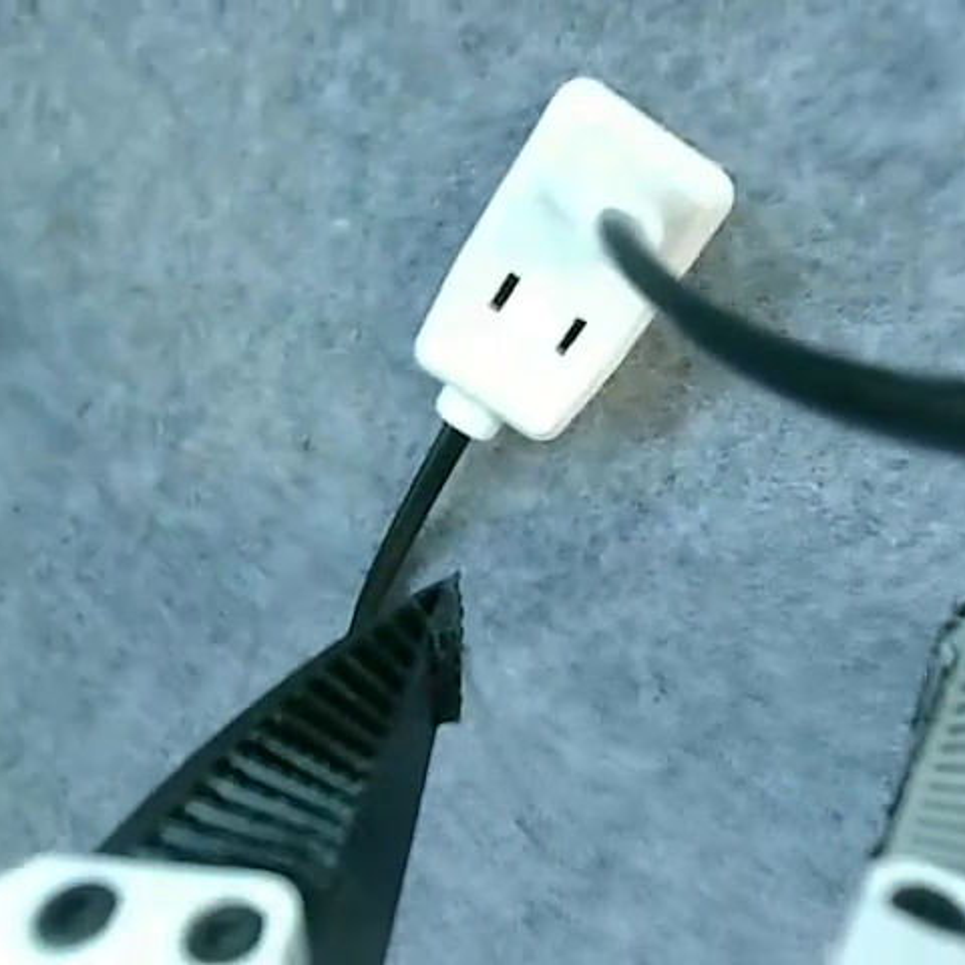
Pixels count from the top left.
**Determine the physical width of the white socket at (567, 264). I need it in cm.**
approx. 3 cm

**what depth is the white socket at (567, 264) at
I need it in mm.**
approx. 147 mm

